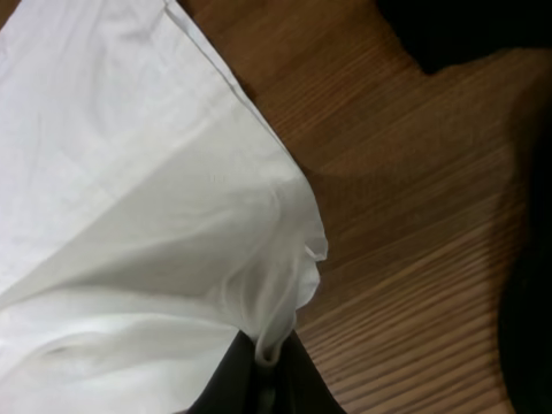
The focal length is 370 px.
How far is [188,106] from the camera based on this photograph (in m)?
0.314

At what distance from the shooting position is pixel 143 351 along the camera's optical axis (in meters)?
0.344

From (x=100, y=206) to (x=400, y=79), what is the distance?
0.274 m

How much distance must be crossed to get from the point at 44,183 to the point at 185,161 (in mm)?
153

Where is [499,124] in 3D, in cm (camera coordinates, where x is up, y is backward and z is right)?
(5.3, -24.5, 14.5)

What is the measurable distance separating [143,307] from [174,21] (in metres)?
0.247

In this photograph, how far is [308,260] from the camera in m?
0.281

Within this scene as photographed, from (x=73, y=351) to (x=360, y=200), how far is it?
0.316 metres

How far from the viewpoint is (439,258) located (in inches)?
10.12

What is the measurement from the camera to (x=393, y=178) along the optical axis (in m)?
0.263

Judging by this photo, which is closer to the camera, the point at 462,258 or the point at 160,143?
the point at 462,258

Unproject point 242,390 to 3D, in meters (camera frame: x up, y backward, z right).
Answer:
(-0.031, -0.063, -0.006)

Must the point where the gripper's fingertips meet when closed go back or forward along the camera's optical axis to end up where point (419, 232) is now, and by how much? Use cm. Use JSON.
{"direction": "forward", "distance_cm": 16.5}

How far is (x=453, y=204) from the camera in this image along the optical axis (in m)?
0.254

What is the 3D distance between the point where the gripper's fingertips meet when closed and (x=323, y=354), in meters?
0.203

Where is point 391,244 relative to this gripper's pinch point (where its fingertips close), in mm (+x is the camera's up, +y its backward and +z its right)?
(8, -170, 84)

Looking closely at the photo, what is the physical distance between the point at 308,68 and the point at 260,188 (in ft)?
0.318

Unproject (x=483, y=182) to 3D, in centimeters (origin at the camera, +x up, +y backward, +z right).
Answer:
(1.6, -24.8, 13.6)

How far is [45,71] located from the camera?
13.64 inches

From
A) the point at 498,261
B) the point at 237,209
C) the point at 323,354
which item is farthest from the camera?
the point at 237,209

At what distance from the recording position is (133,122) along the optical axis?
12.85 inches

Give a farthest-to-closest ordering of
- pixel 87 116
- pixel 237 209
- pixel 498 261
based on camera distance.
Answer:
pixel 87 116 → pixel 237 209 → pixel 498 261

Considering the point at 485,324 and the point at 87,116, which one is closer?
the point at 485,324

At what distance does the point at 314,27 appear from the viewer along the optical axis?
273 millimetres

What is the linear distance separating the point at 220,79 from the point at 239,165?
70mm

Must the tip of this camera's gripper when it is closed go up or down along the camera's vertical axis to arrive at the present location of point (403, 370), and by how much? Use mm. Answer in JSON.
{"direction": "down", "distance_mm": 81}

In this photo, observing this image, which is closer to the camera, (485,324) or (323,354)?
(485,324)
